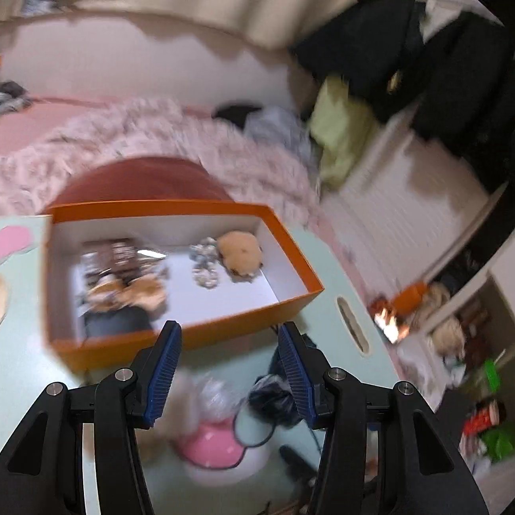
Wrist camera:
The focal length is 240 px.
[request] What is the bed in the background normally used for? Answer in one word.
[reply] Sleeping
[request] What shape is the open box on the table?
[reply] The open box is rectangular.
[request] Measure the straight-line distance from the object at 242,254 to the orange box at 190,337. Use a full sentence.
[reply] A string stretched from the object at 242,254 to the orange box at 190,337 would measure 4.9 inches.
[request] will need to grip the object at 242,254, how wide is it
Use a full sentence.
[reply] To grasp the object at 242,254, the gripper must open about 2.0 inches.
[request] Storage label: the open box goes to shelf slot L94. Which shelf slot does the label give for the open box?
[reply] The label gives shelf slot L94.
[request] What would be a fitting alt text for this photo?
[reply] A robot gripper reaches over a table holding an open box of small items, with a bed and hanging clothes behind.
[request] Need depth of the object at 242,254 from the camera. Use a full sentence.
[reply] The object at 242,254 lies at roughly 10.8 inches from the camera.
